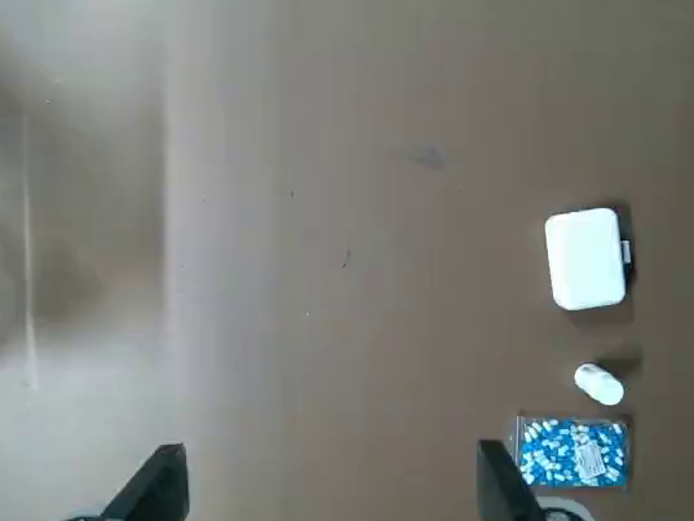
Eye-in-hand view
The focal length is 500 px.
Relative to the camera, the surface at (x=186, y=21) sits at a depth of 57 centimeters.
Relative to the camera, the surface at (x=230, y=451) sits at a depth of 60 centimeters.
Relative to the camera, the surface at (x=153, y=38) sits at a depth of 57 centimeters.
Relative to the camera, the surface at (x=378, y=334) sits at a depth of 59 centimeters.
Relative to the camera, the surface at (x=343, y=194) sits at a depth of 58 centimeters.
Relative to the camera, the surface at (x=168, y=224) sits at a depth of 59 centimeters.
The z-distance from the camera to the surface at (x=531, y=235) is 57 centimeters.
Measured point to point, the surface at (x=531, y=235) and the surface at (x=378, y=334) are 21 centimeters apart.
